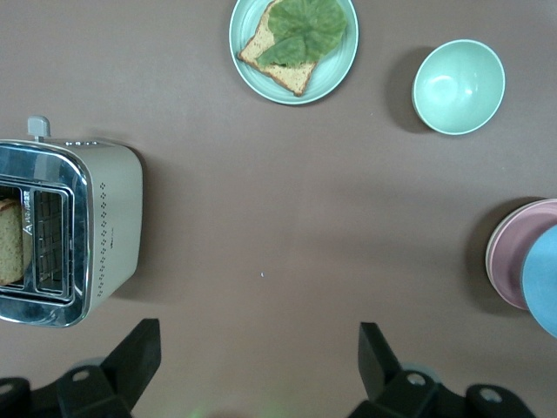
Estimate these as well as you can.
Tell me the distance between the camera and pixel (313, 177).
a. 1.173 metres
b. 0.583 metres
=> b.
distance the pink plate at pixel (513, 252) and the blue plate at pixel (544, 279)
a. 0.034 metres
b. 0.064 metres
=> b.
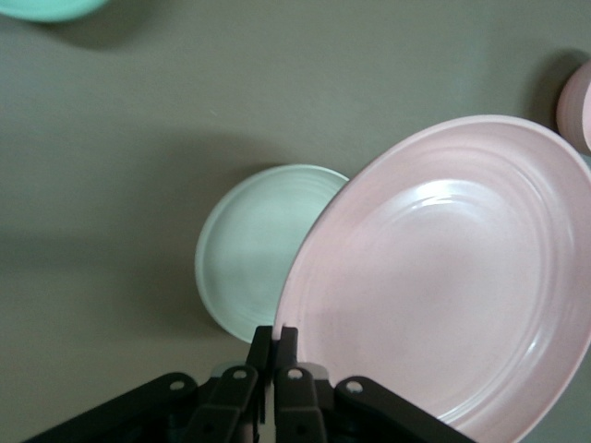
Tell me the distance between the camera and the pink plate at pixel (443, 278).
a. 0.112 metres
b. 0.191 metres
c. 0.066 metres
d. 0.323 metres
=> b.
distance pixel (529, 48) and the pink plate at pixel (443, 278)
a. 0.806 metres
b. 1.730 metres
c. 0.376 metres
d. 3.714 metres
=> c.
